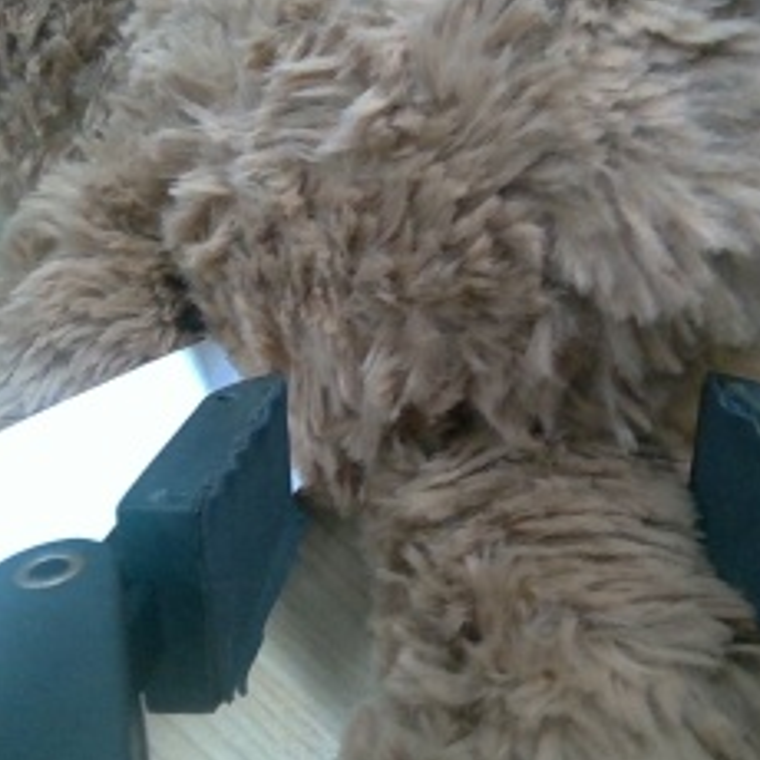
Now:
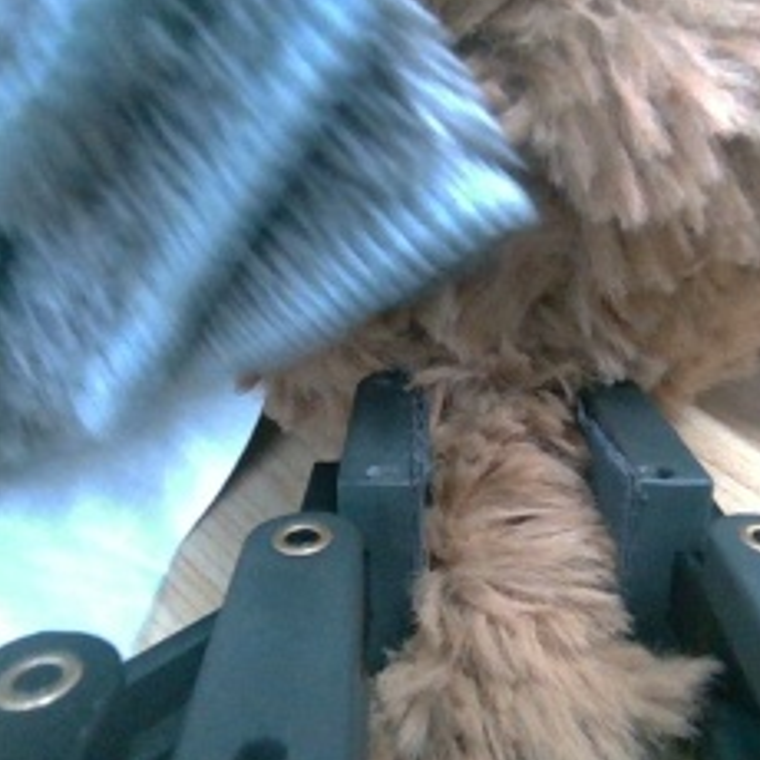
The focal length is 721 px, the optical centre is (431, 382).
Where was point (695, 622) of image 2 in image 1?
on the gripper
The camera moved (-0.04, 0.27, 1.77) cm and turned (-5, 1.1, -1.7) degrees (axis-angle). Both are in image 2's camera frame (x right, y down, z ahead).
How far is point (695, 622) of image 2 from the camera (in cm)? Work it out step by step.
Match in image 1: it moves with the camera, so can't triangulate
Depth by eye ≈ 7.2 cm
